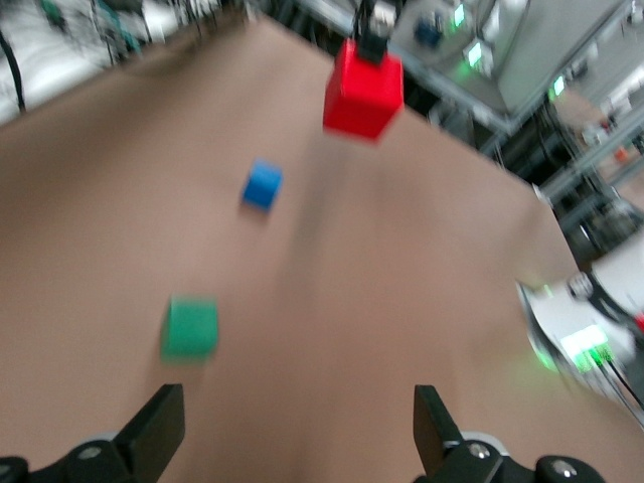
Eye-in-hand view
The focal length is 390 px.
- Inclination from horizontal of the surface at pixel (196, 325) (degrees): 2
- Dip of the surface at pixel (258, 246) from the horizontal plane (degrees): 0
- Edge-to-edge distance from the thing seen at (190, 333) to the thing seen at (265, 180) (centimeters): 22
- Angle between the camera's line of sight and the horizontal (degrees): 40
